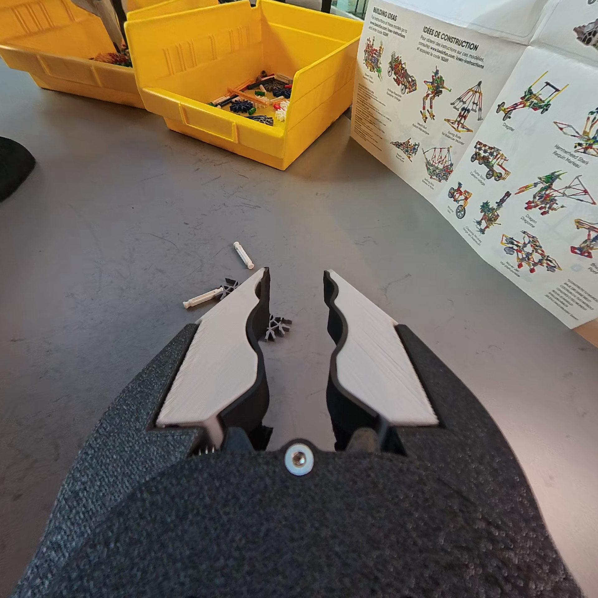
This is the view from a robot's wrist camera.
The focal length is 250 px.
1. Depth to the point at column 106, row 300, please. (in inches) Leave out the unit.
7.9
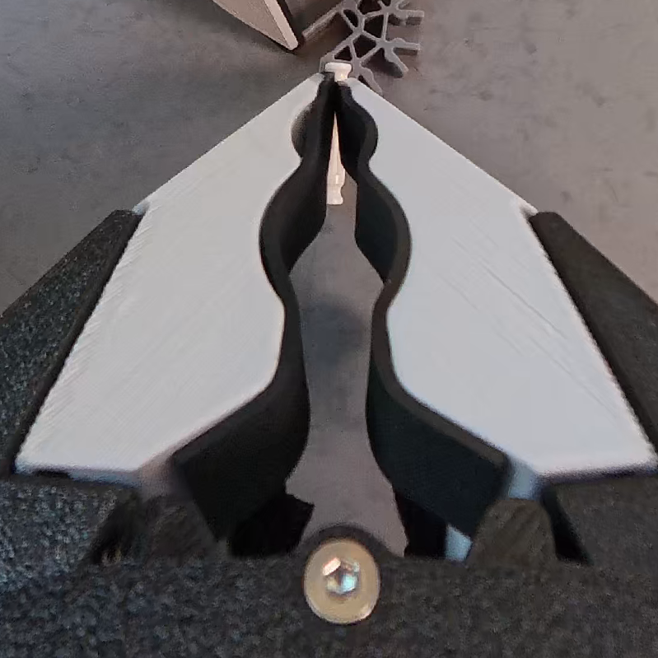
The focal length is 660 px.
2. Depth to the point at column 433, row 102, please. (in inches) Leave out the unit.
6.0
